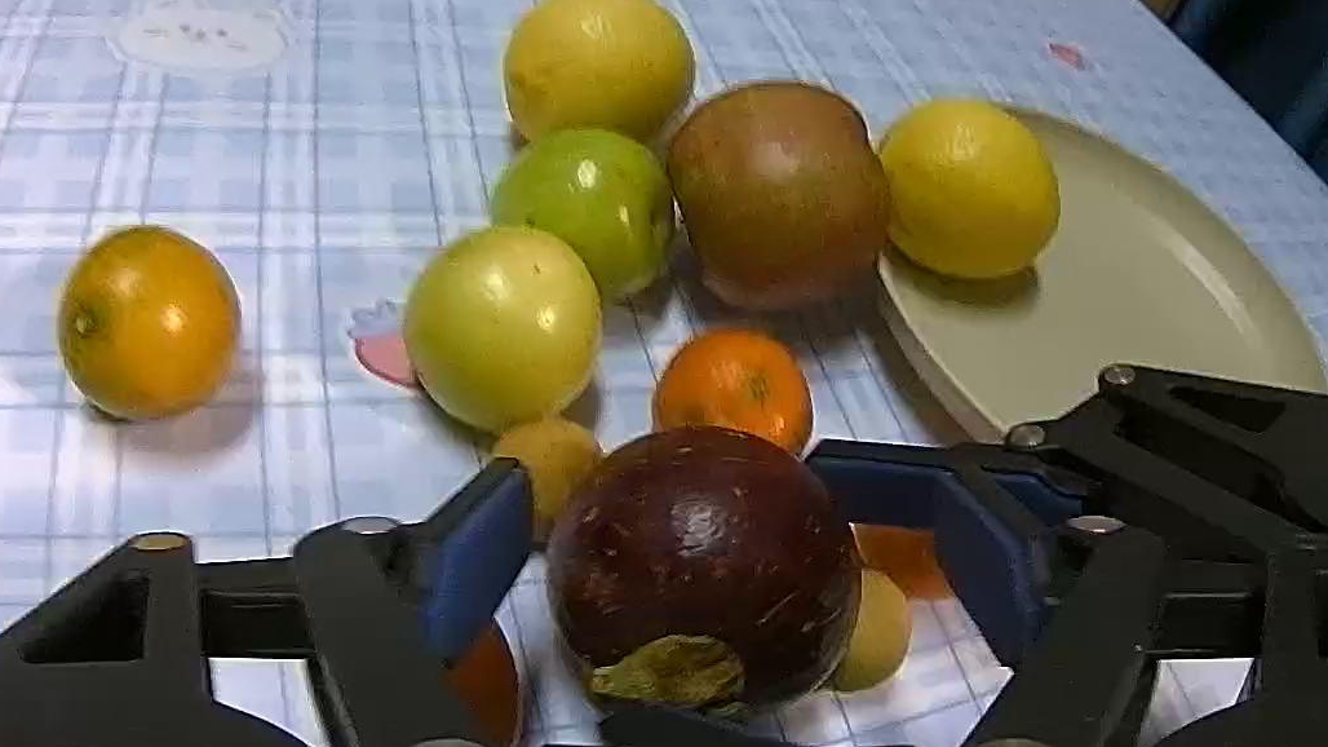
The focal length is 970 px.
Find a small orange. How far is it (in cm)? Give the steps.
Location: (730, 378)
Endpoints: (665, 372), (811, 398)
Span in the image = sqrt((811 - 665)**2 + (398 - 372)**2) = 148 px
True span ~ 3.4 cm
Depth = focal length * true span / span in the image = 970 * 3.4 / 148 = 22.3 cm
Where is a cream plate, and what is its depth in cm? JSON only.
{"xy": [1146, 278], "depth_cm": 34.9}
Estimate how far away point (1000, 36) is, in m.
0.486
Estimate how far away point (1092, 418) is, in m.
0.181
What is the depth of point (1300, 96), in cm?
63.7
